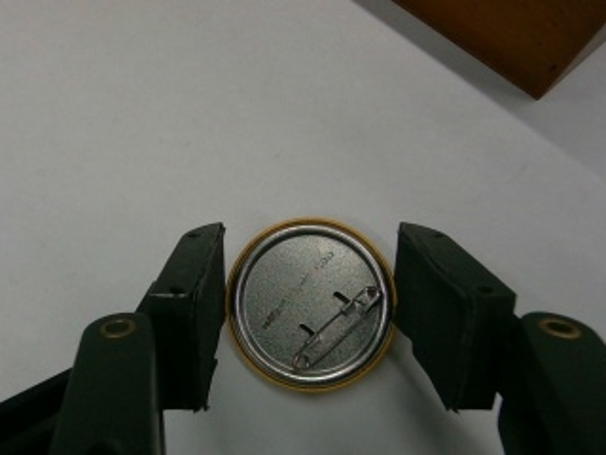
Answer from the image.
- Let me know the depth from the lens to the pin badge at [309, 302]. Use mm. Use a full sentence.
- The range from the camera to the pin badge at [309, 302] is 91 mm.
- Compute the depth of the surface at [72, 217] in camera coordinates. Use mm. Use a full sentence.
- In camera coordinates, the surface at [72, 217] has a depth of 125 mm.
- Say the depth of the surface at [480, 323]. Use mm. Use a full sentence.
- The camera depth at the surface at [480, 323] is 69 mm.
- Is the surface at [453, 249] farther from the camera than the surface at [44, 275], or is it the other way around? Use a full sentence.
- Between the surface at [453, 249] and the surface at [44, 275], the one lying at greater depth is the surface at [44, 275].
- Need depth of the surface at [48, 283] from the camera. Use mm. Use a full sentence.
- Measured from the camera, the surface at [48, 283] is 117 mm away.
